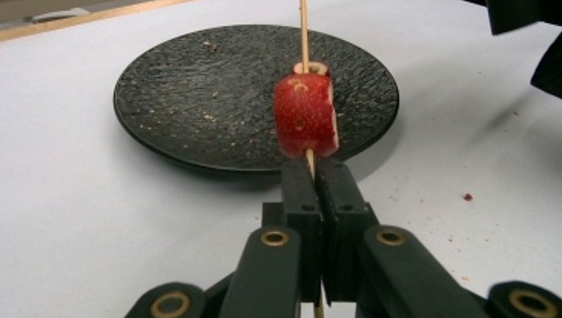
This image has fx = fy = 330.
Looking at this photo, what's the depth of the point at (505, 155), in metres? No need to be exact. ~0.23 metres.
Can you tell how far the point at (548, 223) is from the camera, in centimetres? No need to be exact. ~19 centimetres.
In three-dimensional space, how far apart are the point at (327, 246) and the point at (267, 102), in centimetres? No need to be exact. ~19 centimetres.
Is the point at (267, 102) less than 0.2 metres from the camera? No.
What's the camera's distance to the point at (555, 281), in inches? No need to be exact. ~6 inches.
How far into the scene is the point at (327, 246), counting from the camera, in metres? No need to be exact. ~0.08 metres.
